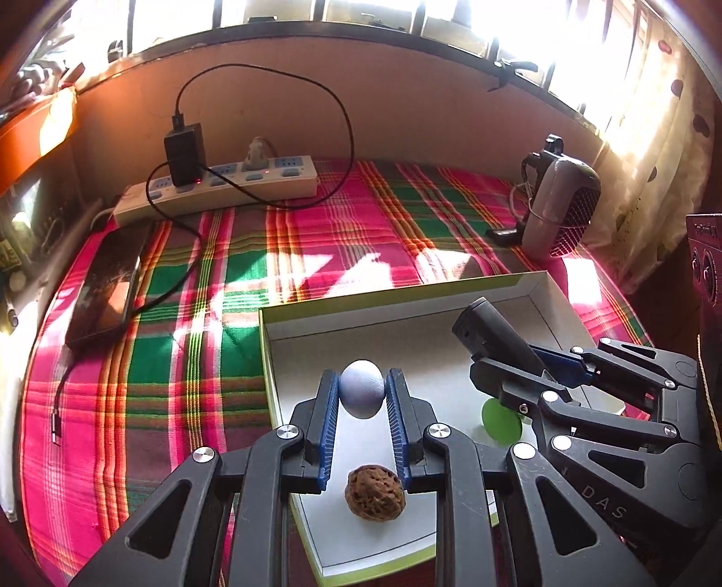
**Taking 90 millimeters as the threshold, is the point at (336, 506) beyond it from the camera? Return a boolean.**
True

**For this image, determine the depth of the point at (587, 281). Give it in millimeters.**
288 millimeters.

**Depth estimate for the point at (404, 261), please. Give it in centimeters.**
It's roughly 24.4 centimeters from the lens.

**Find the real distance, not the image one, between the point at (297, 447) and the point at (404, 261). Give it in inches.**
Just about 7.8 inches.

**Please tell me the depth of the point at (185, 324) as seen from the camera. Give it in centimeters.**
17.2 centimeters, roughly.

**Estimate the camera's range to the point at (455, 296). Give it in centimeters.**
19.5 centimeters.

